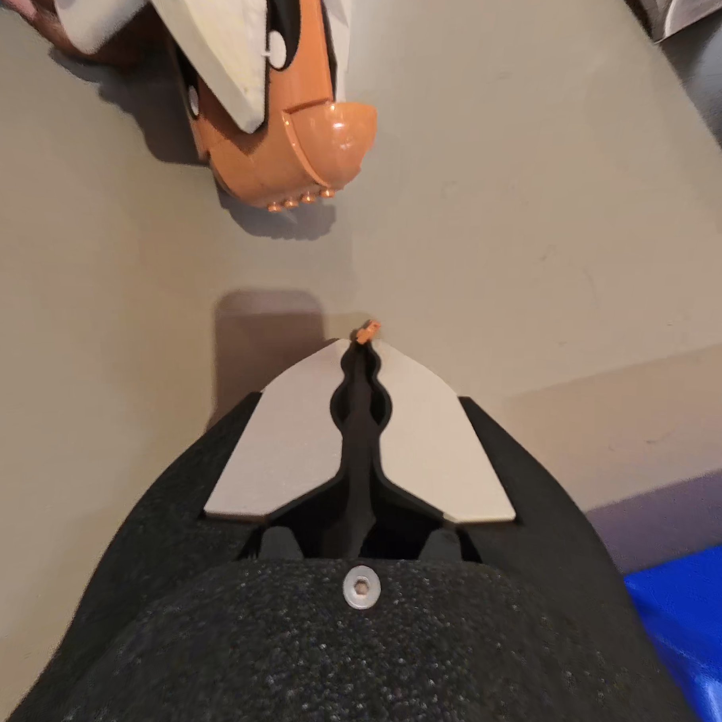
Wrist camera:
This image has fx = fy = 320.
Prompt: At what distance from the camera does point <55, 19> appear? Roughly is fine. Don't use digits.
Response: Twelve centimetres.

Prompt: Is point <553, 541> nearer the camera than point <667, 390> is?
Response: Yes.

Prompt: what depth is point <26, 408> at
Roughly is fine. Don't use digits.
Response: Thirteen centimetres.

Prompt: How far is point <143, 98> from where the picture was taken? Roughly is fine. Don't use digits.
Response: Fifteen centimetres.

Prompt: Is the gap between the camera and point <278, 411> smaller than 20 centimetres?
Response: Yes.

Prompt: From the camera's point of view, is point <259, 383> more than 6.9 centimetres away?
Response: Yes.

